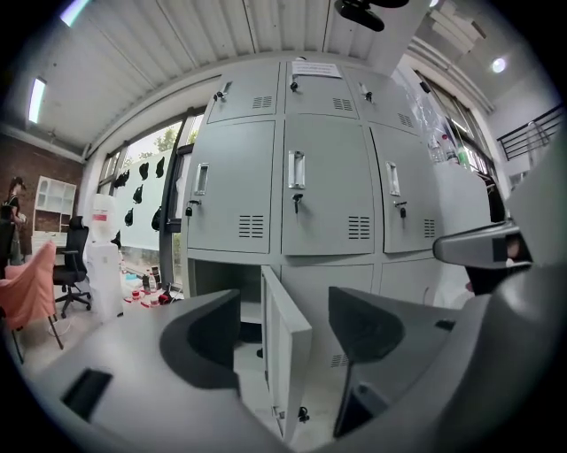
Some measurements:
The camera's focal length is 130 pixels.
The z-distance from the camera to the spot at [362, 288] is 324 millimeters.
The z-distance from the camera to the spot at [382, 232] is 333 millimeters.
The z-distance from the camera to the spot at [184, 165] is 1177 millimeters.
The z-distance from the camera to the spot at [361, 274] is 327 millimeters.
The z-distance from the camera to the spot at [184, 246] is 355 millimeters.
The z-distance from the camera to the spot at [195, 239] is 356 millimeters.
